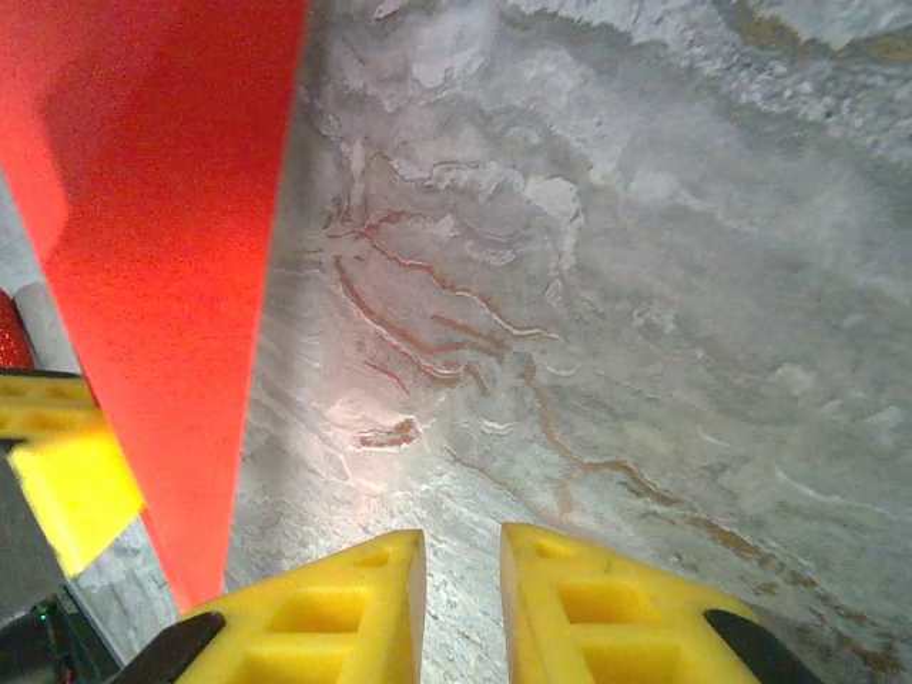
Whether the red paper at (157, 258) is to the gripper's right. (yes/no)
no
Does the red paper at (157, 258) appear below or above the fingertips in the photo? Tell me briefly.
In the photo, the red paper at (157, 258) is above the fingertips.
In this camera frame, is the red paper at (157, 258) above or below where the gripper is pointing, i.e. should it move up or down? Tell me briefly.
Should be up.
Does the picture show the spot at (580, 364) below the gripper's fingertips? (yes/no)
No.
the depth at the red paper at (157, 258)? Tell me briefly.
Roughly 0.133m.
